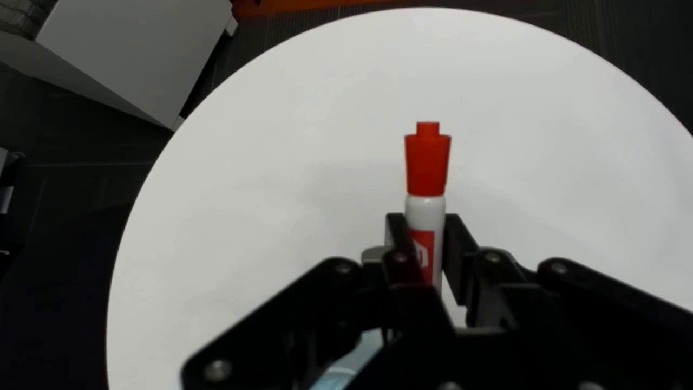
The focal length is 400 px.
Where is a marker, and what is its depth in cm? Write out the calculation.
Pixel: (426, 145)
Endpoints: (405, 204), (445, 207)
Apparent size = sqrt((445 - 405)**2 + (207 - 204)**2) = 40 px
Real size ~ 1.5 cm
Distance from the camera = focal length * real size / apparent size = 400 * 1.5 / 40 = 15.0 cm
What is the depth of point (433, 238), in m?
0.157
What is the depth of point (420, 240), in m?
0.157
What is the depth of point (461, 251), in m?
0.137
